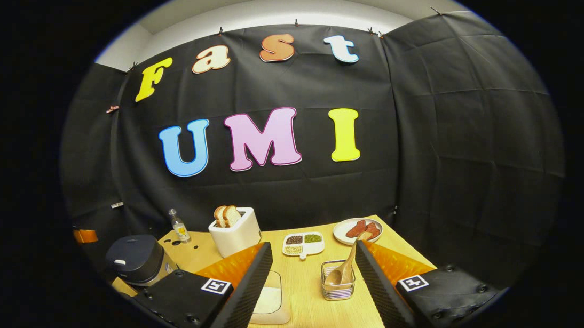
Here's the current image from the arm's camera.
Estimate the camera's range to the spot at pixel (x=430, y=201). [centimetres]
approx. 67.8 centimetres

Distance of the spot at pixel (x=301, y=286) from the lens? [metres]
approx. 0.365 metres

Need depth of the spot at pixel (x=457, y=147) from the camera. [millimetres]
approx. 525 millimetres

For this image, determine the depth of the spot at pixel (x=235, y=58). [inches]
approx. 29.6 inches

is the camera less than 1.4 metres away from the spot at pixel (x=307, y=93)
yes

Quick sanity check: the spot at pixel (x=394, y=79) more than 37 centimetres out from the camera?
yes

